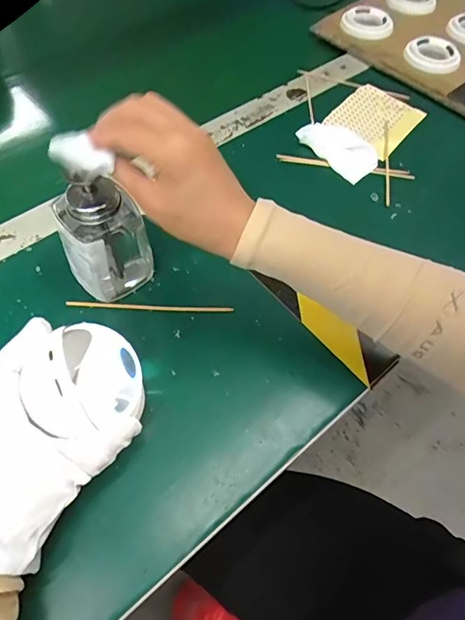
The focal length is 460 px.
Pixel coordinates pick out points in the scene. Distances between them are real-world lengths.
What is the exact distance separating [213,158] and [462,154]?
51.0 cm

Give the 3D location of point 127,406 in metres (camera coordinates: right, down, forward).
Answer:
(-0.072, 0.066, 0.314)

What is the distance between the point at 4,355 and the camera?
0.29 meters

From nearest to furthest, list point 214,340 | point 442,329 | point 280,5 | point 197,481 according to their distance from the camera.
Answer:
1. point 442,329
2. point 197,481
3. point 214,340
4. point 280,5

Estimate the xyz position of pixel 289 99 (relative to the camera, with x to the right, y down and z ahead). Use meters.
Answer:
(0.074, -0.270, 0.580)

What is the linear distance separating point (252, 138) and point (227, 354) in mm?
283

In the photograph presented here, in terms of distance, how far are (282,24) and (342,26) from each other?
3.84 inches

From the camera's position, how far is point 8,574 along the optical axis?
0.26 meters

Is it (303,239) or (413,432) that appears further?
(413,432)

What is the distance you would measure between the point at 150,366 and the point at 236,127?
1.072 ft

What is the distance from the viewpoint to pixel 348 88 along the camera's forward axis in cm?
60.8

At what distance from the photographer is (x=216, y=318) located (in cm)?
39.7

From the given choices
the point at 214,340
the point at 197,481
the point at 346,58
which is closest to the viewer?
the point at 197,481

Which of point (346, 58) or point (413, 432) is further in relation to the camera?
point (413, 432)

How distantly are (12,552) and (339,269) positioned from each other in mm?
254

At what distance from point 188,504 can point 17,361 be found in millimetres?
151

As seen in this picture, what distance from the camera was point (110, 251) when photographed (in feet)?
1.25

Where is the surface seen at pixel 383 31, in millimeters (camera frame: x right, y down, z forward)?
(223, -410, 660)

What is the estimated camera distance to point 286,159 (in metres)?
0.51

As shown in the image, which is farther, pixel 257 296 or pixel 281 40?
pixel 281 40

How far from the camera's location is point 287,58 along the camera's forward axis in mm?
731

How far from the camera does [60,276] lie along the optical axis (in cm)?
41.1

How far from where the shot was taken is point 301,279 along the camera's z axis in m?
0.31
